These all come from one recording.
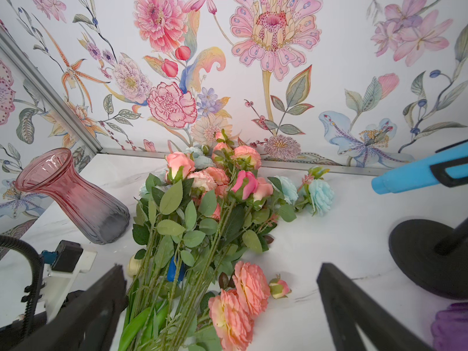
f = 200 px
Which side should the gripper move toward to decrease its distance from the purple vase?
left

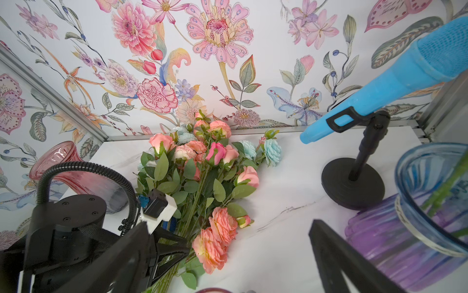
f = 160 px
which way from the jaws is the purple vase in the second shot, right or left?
right

